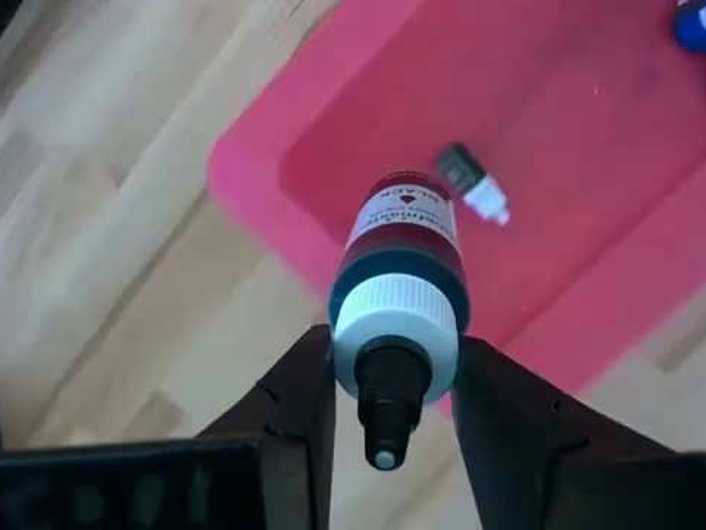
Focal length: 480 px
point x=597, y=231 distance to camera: 0.266 m
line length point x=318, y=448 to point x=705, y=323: 0.297 m
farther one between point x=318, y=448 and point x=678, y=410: Point x=678, y=410
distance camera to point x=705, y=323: 0.269 m
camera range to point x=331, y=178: 0.271 m
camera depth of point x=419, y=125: 0.264 m
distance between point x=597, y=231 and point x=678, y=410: 0.119 m
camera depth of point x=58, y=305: 0.291 m
